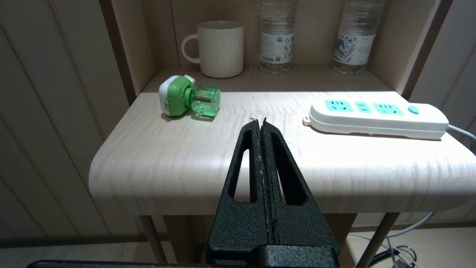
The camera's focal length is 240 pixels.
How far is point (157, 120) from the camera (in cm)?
36.6
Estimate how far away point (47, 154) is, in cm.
54.4
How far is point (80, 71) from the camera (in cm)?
41.3
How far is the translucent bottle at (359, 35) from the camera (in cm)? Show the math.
Real size ≈ 6.5 cm
Endpoints: (339, 30), (373, 39)
Size in pixels = √((373 − 339)² + (39 − 30)²) = 35 px
Distance = focal length × real size ÷ size in pixels = 240 × 6.5 ÷ 35 = 44.6 cm
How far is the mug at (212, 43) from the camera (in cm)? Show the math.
Real size ≈ 11.1 cm
Endpoints: (212, 21), (212, 77)
Size in pixels = 77 − 21 = 56 px
Distance = focal length × real size ÷ size in pixels = 240 × 11.1 ÷ 56 = 47.6 cm
